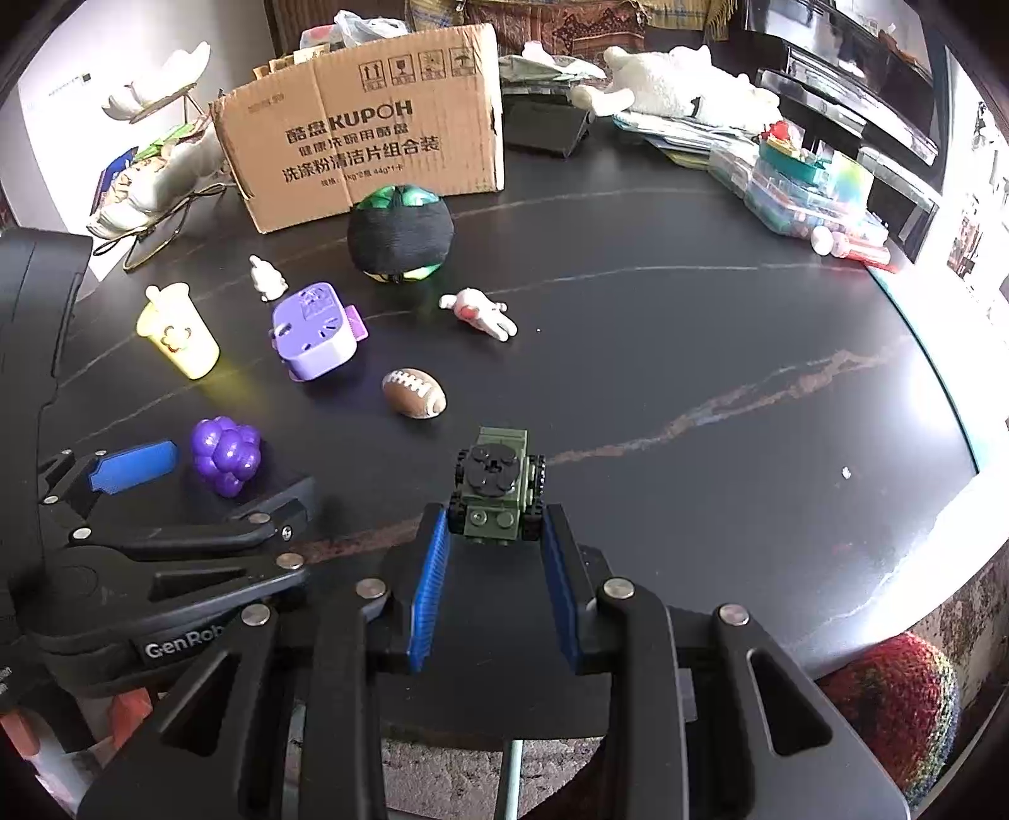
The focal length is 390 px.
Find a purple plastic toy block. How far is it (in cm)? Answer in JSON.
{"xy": [316, 334], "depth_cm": 17.1}
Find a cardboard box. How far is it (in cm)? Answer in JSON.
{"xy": [345, 123], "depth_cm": 22.0}
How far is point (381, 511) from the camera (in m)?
0.15
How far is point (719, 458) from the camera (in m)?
0.15
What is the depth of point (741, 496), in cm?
13.9
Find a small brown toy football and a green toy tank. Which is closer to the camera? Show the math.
Small brown toy football: pixel (411, 391), depth ≈ 15.8 cm
Green toy tank: pixel (495, 502), depth ≈ 10.8 cm
Comparison: 10.8 < 15.8
Answer: green toy tank
